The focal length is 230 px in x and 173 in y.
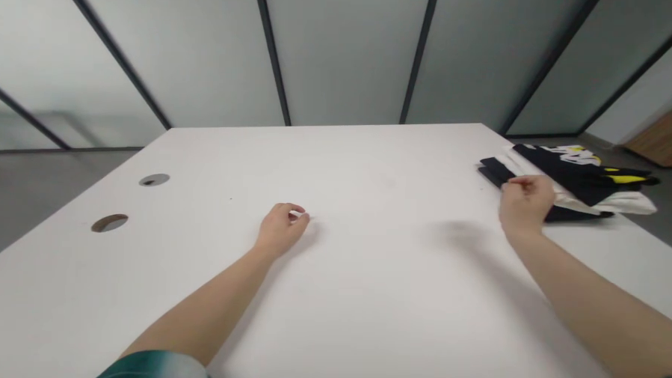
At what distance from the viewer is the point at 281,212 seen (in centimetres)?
41.8

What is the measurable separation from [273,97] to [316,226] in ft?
5.987

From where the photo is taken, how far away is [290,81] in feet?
5.918

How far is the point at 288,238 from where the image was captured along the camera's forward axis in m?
0.387

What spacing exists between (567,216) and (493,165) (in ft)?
0.739

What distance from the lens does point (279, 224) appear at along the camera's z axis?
1.278ft

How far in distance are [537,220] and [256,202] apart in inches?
20.52

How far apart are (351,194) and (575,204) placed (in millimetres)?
422

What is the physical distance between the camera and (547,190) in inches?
13.04

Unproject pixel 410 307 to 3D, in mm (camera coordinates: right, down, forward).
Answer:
(109, 231, 331)

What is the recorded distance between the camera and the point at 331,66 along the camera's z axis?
169.6 centimetres

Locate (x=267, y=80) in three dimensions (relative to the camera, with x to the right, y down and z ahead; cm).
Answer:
(-51.3, -107.4, 178.6)

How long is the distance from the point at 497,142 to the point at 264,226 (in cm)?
83.2

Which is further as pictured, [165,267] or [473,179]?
[473,179]

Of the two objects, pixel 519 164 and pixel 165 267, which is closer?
pixel 165 267

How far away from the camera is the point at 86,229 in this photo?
1.582 ft

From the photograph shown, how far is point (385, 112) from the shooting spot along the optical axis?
6.537ft

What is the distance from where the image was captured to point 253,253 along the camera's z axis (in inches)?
13.81

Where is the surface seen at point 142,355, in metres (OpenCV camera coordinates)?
(-0.198, 0.226, 0.234)

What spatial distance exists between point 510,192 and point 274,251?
38.5 cm
